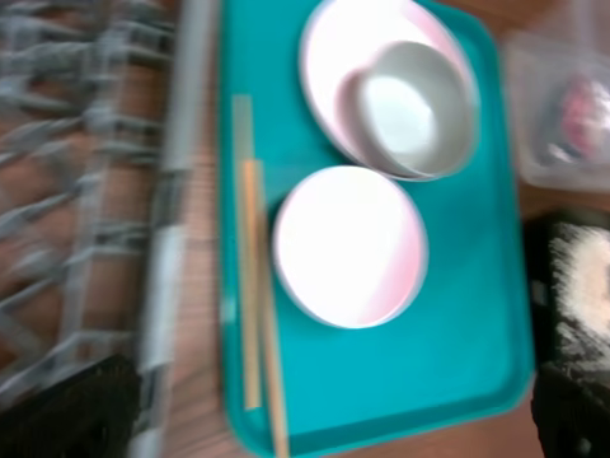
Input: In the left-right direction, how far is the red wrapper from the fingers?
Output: 9.3 in to the right
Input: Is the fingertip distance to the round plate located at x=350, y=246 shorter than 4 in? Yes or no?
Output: No
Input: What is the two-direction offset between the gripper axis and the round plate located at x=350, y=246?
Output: 0.4 in to the right and 3.0 in down
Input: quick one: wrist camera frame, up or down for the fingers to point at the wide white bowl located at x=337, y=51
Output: Up
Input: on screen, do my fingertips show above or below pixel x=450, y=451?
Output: Above
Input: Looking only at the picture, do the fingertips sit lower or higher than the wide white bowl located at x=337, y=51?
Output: Lower
